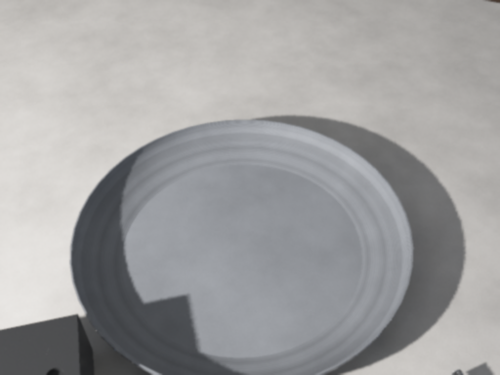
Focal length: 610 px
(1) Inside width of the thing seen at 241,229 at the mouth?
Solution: 248 millimeters
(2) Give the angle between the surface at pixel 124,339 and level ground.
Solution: 29 degrees
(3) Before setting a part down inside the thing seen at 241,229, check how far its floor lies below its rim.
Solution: 23 millimeters
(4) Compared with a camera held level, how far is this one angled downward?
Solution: 47 degrees
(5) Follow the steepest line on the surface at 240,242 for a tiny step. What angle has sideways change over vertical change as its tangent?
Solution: 90 degrees
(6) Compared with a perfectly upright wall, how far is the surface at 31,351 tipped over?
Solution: 90 degrees
